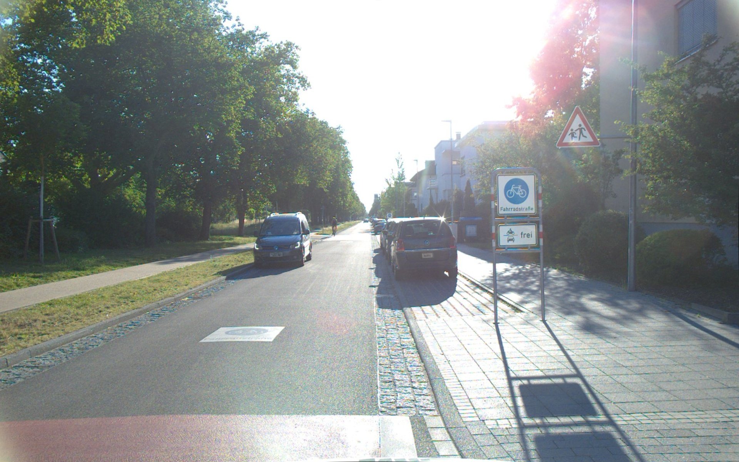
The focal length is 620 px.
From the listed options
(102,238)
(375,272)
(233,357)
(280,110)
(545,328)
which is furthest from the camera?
(280,110)

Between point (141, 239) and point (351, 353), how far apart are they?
26274 millimetres

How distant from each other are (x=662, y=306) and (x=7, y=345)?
970cm

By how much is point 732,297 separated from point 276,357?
746 cm

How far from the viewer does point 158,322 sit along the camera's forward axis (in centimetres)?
1024

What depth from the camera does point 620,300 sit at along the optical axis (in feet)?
35.3

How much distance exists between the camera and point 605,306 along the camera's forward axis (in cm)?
1020

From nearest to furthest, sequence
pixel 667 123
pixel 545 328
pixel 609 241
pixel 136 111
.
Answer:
pixel 545 328 → pixel 667 123 → pixel 609 241 → pixel 136 111

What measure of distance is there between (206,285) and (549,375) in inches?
445

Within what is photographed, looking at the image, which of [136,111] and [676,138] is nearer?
[676,138]

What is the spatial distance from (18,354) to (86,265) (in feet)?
40.6

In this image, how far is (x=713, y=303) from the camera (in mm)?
9796

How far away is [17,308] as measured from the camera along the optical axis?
430 inches

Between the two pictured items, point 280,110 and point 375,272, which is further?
point 280,110

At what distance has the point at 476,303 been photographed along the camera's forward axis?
1173 centimetres

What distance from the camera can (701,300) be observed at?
10080 mm

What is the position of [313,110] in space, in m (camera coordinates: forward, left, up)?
(47.25, 4.72, 8.47)

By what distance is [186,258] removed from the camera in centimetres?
2496

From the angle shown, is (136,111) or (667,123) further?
(136,111)

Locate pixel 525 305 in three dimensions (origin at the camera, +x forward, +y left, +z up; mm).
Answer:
(10958, -2637, -1310)

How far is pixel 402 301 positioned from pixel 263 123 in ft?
84.8

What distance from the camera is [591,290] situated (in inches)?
477

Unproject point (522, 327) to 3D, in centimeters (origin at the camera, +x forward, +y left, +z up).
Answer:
(907, -214, -139)
